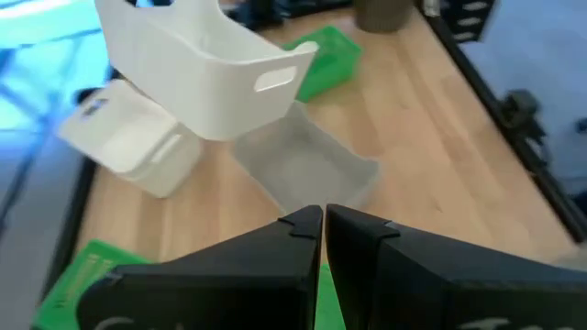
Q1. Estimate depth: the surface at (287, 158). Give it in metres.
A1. Approximately 0.531 metres.

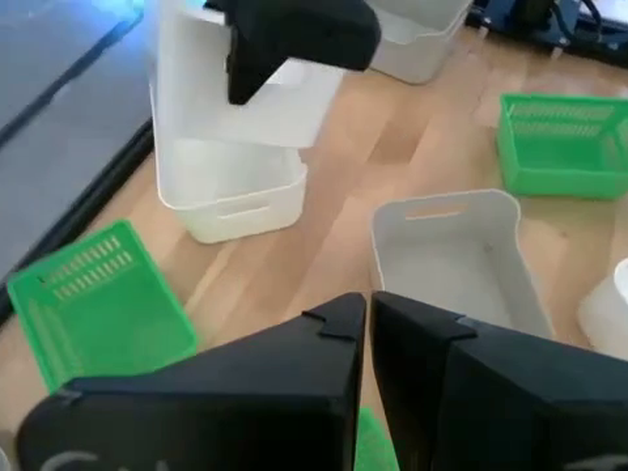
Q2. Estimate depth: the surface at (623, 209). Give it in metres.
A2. Approximately 0.494 metres.

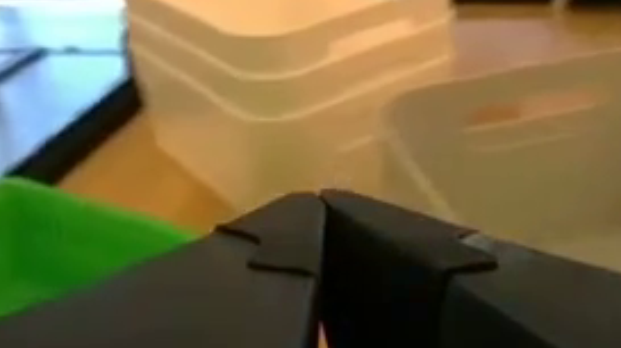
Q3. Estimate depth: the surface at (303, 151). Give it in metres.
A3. Approximately 0.390 metres.

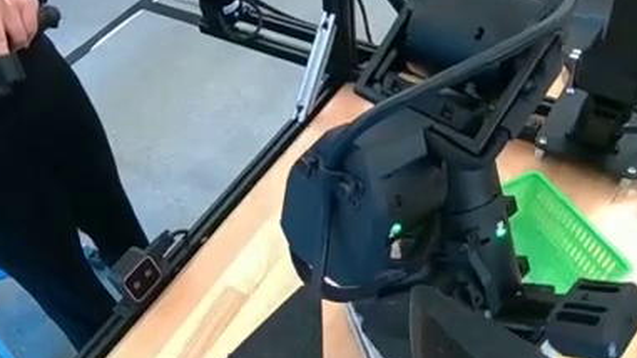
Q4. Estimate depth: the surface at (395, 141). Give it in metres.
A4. Approximately 0.243 metres.

